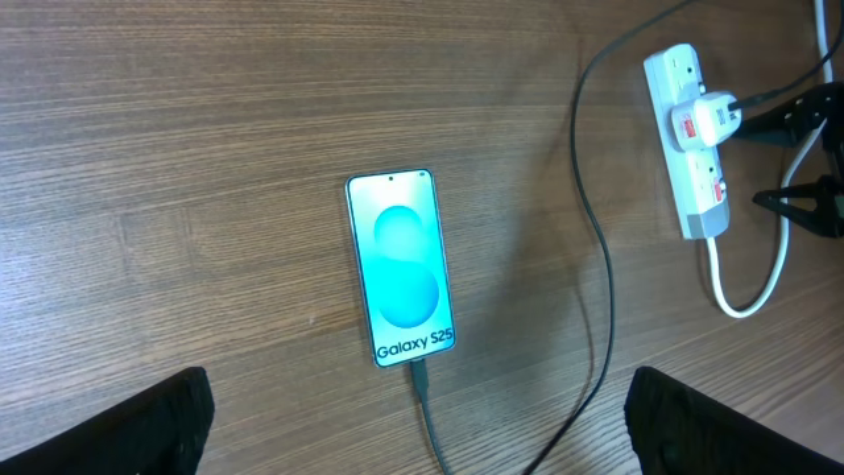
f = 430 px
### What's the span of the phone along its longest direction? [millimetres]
143 mm.

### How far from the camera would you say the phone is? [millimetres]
326 mm.

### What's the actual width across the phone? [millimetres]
67 mm.

